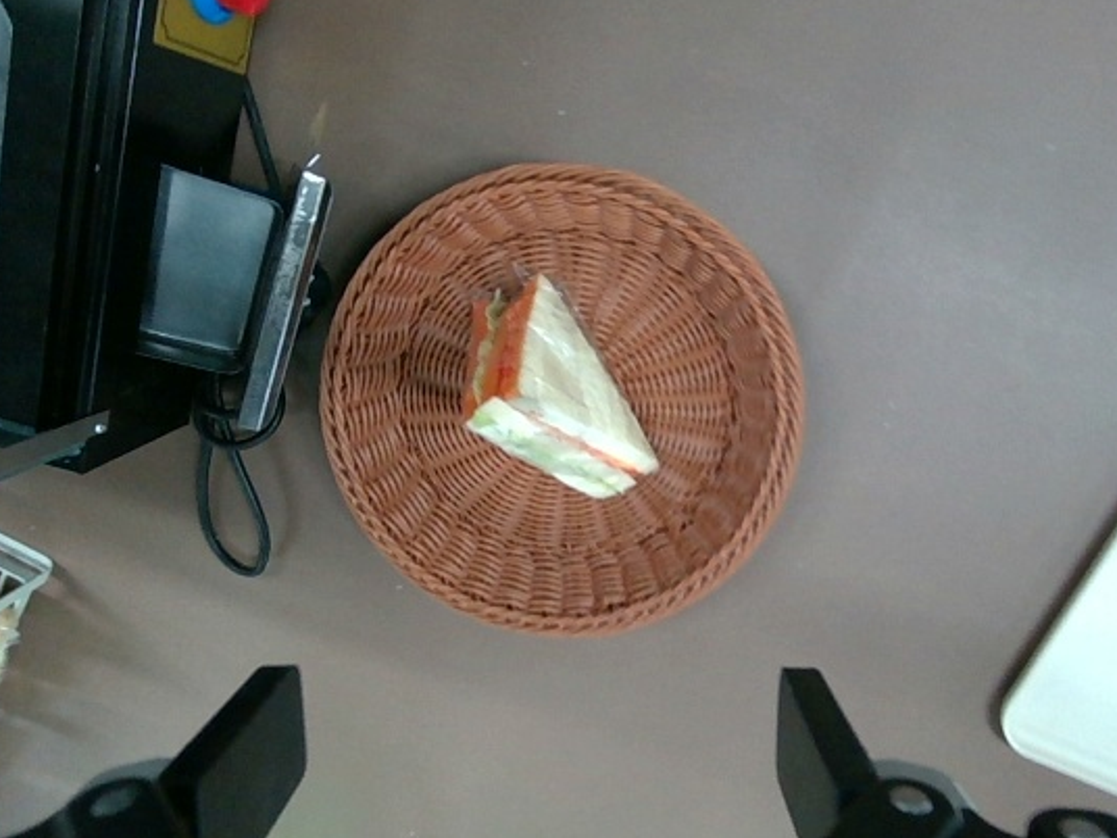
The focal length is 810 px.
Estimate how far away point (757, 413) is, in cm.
50.3
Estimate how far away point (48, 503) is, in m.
0.573
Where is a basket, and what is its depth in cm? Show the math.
Position in the image: (728, 357)
Opposite edges: (319, 400), (801, 400)
Apparent size = 801 − 319 = 482 px
Real size ≈ 29.0 cm
Depth = focal length × real size / apparent size = 810 × 29.0 / 482 = 48.7 cm
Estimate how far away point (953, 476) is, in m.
0.545
